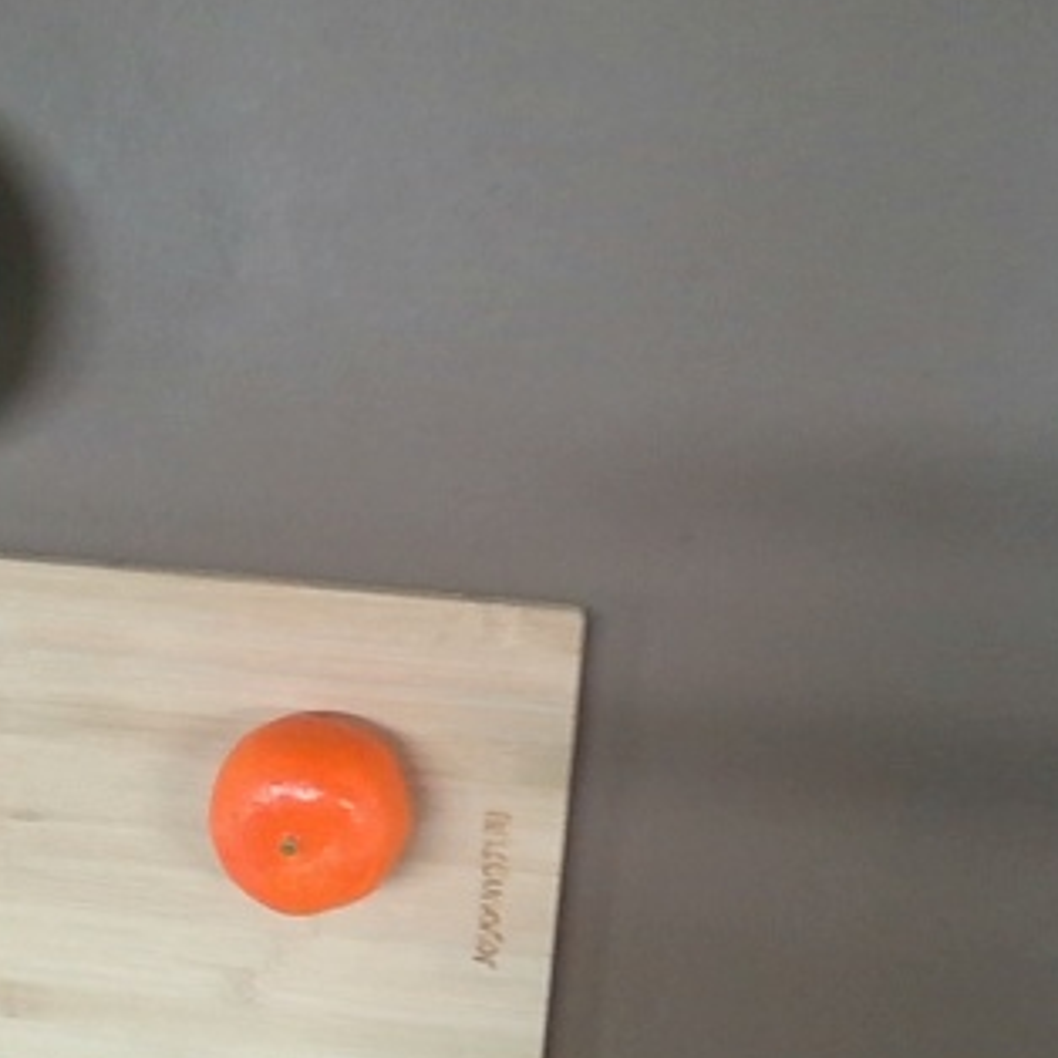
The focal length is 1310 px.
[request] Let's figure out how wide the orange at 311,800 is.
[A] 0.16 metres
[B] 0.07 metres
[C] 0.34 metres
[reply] B
